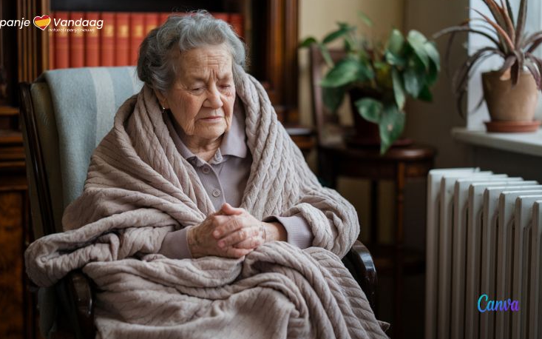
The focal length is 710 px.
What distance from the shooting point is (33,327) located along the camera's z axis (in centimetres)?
252

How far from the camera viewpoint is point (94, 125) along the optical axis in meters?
1.98

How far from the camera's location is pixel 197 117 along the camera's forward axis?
5.92 ft

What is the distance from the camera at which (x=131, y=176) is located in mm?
1732

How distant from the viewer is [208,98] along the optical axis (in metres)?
1.79

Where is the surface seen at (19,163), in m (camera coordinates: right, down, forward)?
(-0.86, -0.02, 2.40)

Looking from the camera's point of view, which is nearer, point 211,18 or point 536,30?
point 211,18

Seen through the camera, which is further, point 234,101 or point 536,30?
point 536,30

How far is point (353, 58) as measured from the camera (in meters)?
2.58

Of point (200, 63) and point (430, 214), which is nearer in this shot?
point (200, 63)

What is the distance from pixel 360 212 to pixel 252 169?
4.33 ft

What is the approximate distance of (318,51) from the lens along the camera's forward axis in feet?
9.21

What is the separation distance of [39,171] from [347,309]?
3.03 ft

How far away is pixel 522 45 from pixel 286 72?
929 mm

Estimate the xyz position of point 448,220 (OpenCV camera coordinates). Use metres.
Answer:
(0.54, 0.16, 2.17)

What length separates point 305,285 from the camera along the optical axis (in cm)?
157

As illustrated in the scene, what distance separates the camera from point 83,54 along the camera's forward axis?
2.65 metres

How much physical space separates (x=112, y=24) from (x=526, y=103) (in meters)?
1.51

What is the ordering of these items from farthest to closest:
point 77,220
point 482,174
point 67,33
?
point 67,33
point 482,174
point 77,220

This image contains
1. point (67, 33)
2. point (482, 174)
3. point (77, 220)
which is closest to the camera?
point (77, 220)

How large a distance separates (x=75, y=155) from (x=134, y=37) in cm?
90

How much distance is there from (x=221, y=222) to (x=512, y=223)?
82cm

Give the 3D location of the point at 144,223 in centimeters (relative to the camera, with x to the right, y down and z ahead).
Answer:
(-30, 13, 166)
